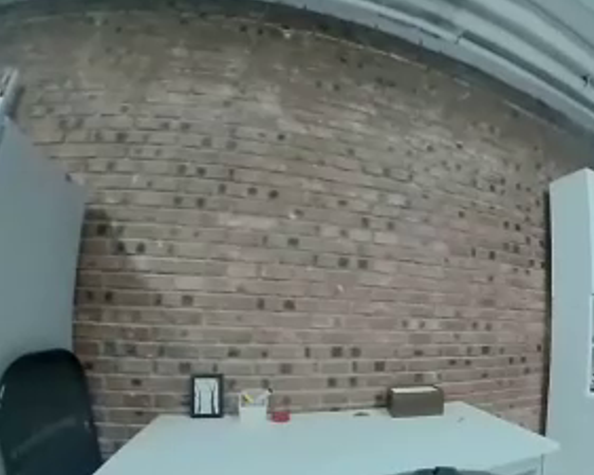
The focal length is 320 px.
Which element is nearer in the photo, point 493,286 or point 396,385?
point 396,385

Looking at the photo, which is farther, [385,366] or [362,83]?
[362,83]

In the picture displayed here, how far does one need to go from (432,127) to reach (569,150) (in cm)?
101.0

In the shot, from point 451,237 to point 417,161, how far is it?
370 mm

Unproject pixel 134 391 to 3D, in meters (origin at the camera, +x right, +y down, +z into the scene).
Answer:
(-0.601, 0.491, 1.071)

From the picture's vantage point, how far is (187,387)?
1.09 meters

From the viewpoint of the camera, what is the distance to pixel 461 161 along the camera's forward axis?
1384 mm

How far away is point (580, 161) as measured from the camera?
1508mm

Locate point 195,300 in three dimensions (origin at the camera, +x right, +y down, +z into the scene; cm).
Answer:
(-35.8, 20.7, 115.8)

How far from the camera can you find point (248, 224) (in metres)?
1.23

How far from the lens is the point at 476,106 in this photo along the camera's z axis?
1.47m

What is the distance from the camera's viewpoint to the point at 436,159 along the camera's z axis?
1.37m

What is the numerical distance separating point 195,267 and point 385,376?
813 millimetres

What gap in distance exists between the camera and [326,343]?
3.789 ft

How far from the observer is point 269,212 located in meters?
1.25

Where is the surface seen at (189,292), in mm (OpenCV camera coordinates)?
(-379, 178, 1163)

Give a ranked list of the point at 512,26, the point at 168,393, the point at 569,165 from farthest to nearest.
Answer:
1. the point at 569,165
2. the point at 512,26
3. the point at 168,393

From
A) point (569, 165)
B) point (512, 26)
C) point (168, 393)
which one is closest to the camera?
point (168, 393)

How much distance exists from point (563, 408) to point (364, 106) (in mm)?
1697

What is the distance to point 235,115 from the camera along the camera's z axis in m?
1.32

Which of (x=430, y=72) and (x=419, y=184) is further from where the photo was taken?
(x=430, y=72)

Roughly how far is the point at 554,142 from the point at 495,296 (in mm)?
1100

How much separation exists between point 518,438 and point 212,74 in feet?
5.65
